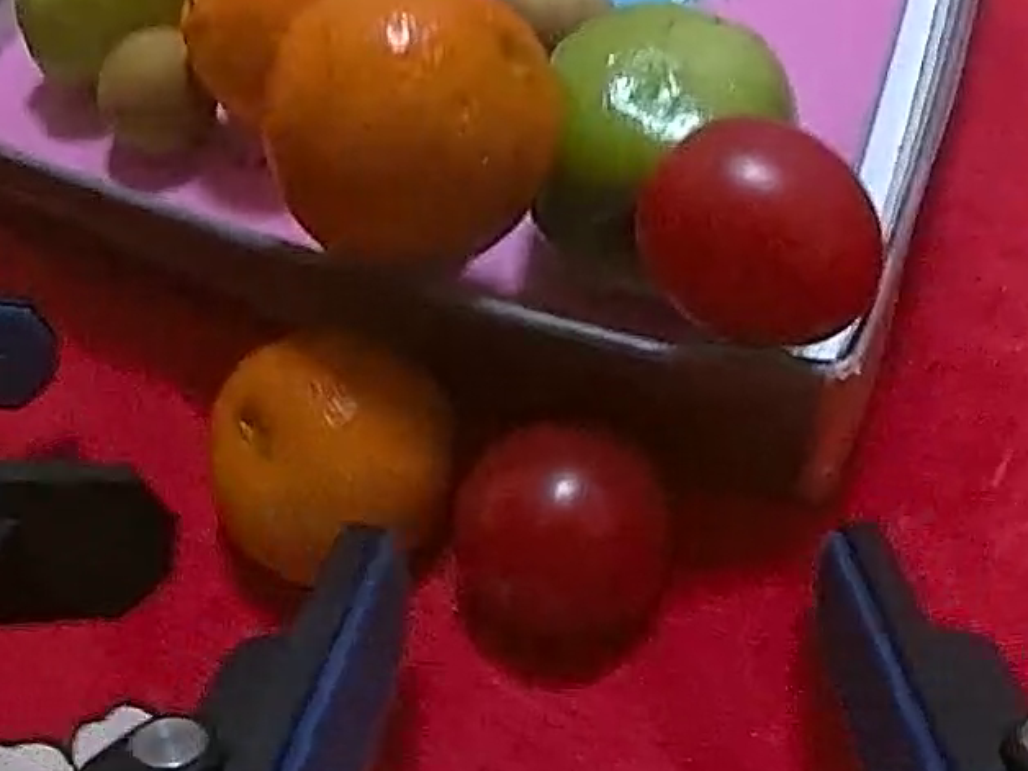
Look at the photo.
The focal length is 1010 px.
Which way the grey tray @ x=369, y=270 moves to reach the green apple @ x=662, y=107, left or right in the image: right.
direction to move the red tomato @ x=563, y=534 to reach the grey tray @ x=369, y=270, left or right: left
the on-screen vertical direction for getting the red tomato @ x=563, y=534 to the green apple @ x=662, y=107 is up
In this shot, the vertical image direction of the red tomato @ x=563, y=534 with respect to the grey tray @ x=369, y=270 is down.
